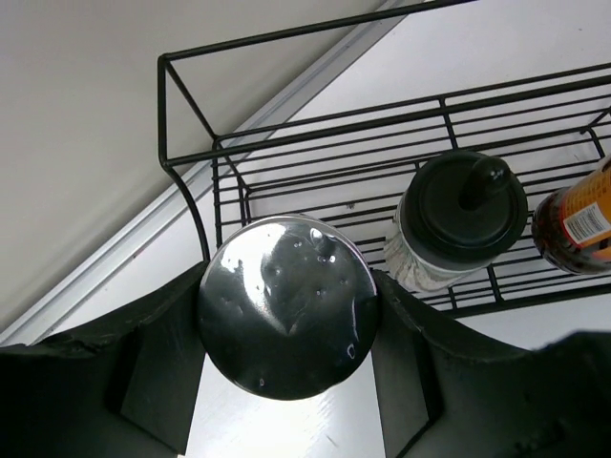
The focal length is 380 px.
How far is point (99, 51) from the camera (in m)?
0.31
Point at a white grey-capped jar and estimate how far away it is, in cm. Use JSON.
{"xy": [461, 214], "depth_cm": 19.2}
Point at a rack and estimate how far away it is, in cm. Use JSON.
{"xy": [336, 167], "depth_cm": 47.9}
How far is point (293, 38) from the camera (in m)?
0.48
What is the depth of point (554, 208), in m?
0.27
